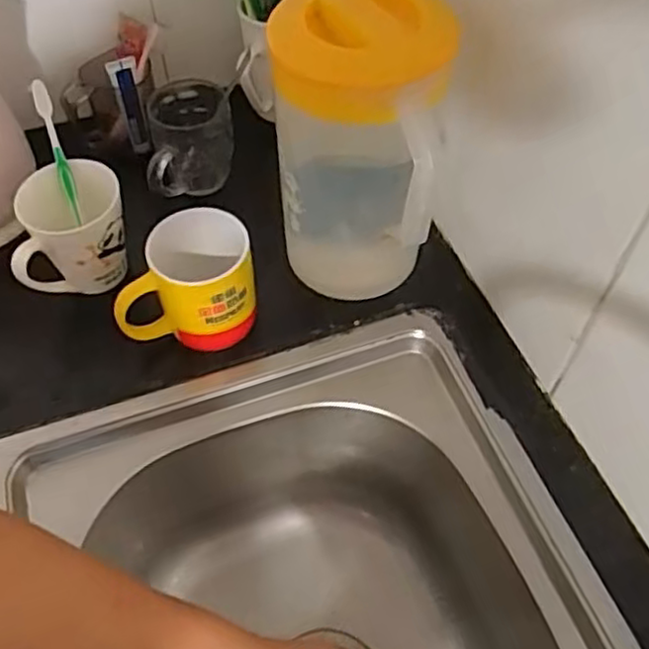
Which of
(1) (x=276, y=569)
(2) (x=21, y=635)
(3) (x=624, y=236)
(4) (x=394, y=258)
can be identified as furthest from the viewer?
(1) (x=276, y=569)

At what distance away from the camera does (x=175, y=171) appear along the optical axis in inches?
25.77

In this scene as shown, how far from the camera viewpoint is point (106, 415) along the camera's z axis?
54.4cm

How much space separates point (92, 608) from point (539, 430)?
0.35 m

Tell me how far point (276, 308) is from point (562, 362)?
31.5 cm

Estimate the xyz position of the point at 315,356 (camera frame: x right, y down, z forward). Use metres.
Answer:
(-0.008, 0.027, 0.580)

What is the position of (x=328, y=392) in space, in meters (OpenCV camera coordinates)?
(0.003, 0.056, 0.579)

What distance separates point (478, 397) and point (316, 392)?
0.13m

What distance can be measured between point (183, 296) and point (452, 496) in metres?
0.30

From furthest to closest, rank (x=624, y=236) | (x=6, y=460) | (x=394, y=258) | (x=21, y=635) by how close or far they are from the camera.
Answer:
(x=394, y=258)
(x=6, y=460)
(x=624, y=236)
(x=21, y=635)

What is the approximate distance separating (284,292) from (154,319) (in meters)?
0.20

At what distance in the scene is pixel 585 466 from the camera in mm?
528

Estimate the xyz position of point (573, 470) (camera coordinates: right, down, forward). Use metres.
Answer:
(0.185, 0.108, 0.530)

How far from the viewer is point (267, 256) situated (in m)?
0.72

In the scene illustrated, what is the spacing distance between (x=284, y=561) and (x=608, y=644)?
0.30 m

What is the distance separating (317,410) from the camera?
1.893 ft

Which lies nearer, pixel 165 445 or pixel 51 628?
pixel 51 628

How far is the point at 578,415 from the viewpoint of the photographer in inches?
20.76

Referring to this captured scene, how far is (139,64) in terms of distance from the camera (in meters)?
0.67

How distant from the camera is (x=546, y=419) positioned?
54.7 centimetres

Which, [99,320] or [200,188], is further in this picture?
[99,320]

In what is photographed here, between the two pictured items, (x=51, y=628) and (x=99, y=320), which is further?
(x=99, y=320)

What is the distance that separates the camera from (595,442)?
520 millimetres
